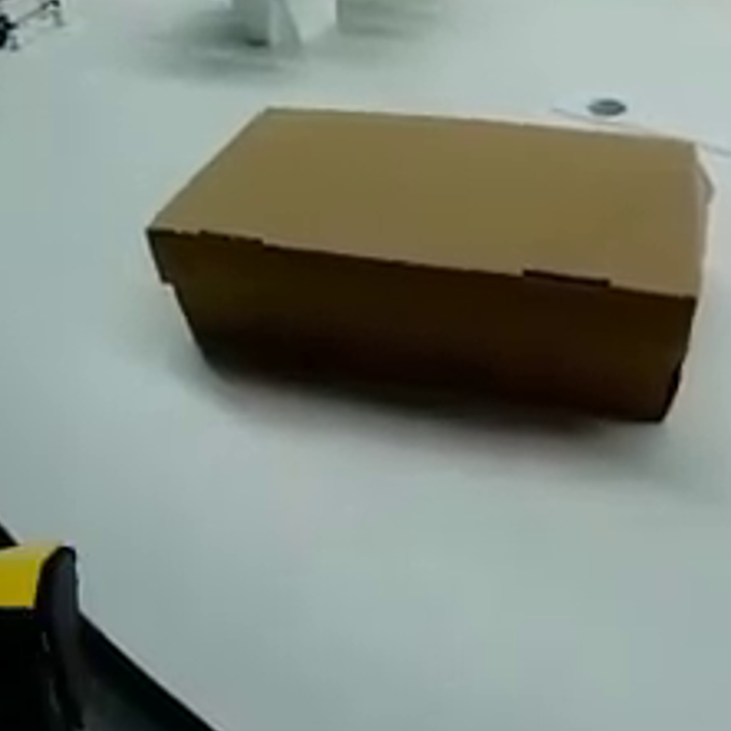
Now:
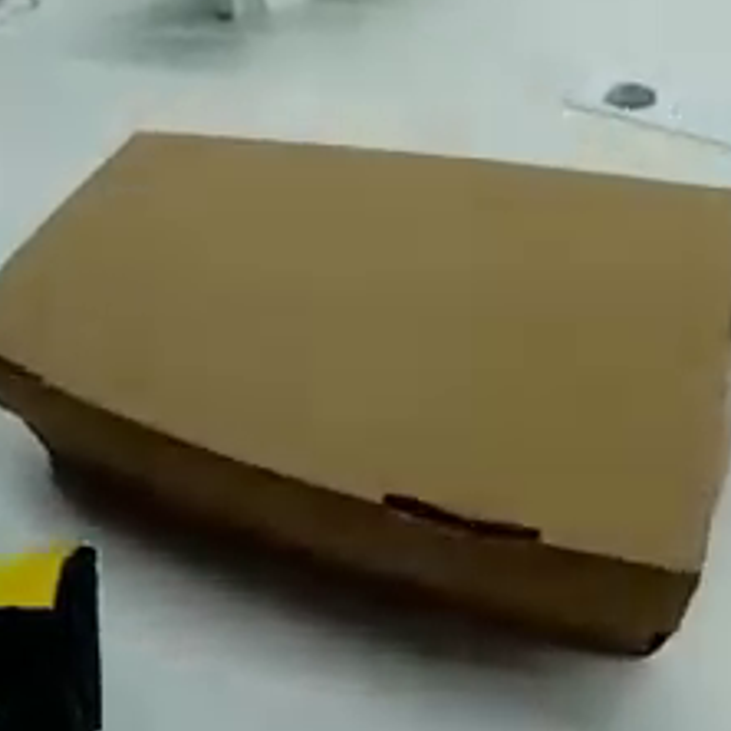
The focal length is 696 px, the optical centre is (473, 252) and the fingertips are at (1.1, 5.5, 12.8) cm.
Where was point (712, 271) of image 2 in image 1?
[679, 175]
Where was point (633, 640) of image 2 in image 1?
[650, 401]
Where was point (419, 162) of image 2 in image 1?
[476, 124]
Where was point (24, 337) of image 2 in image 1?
[221, 220]
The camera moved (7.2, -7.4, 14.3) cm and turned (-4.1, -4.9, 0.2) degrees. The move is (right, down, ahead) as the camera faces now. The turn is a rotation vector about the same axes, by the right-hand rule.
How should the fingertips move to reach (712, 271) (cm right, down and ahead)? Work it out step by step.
Match in image 1: (679, 175)
Lens distortion: small
Corrected for the turn = (679, 175) rotated by (4.1, 4.9, -0.2) degrees = (748, 120)
Shift in y = 120 - 271 = -151 px
Pixels from centre = 120 - 252 = -132 px
Depth = (focal length × move down - pixels from centre × move ahead) / shift = (696 × (-7.4) - (-132) × 14.3) / (-151) = (-5150.4 - (-1887.6)) / (-151) = -3262.8 / (-151) = 21.6 cm
Right of the camera ≈ 7.7 cm
Down from the camera ≈ 0.6 cm
From the fingertips = (right, down, depth) - fingertips = (7.7, 0.6, 21.6) - (1.1, 5.5, 12.8) = (6.6, -4.9, 8.8) cm
Between the fingers? no
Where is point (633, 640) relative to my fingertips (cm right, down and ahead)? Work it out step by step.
Match in image 1: (650, 401)
Lens distortion: too large to triangulate
Depth by eye ≈ 19.4 cm
Right of the camera ≈ 5.1 cm
Down from the camera ≈ 12.5 cm
From the fingertips = (right, down, depth) - fingertips = (5.1, 12.5, 19.4) - (1.1, 5.5, 12.8) = (4.0, 7.0, 6.6) cm
Between the fingers? no
